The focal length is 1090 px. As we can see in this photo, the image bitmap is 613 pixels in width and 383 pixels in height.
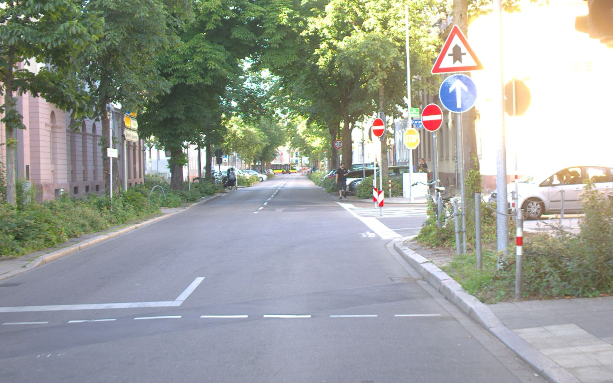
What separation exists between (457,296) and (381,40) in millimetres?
34649

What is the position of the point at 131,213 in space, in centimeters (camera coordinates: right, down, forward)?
(-523, 77, 3305)

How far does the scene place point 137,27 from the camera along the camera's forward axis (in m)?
33.7

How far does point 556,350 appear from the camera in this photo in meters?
9.16

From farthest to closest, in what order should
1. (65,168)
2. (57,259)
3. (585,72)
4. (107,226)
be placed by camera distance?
(65,168), (585,72), (107,226), (57,259)

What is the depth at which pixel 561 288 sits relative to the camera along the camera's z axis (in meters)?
11.9

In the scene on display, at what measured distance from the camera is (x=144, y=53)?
111 ft

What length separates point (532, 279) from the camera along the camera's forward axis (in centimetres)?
1219

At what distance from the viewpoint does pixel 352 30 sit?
51921 millimetres

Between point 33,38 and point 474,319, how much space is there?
45.5 ft

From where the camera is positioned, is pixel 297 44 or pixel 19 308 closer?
pixel 19 308

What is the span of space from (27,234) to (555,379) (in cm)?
1610

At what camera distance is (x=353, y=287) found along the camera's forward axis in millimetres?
14696

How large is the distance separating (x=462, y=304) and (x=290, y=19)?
124ft

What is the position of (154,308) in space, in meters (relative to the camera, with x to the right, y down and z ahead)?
(-1.72, 1.37, 12.57)

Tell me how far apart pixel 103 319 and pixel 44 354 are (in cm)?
219

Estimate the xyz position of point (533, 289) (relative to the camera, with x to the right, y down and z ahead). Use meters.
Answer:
(2.57, 1.14, 12.32)

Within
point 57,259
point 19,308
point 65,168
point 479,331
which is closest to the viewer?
point 479,331

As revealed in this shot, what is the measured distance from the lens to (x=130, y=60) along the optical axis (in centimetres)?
3476

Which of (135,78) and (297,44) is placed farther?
(297,44)

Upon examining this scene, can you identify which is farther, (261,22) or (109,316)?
(261,22)

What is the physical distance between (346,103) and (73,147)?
18427mm

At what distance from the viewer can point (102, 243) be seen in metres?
24.5
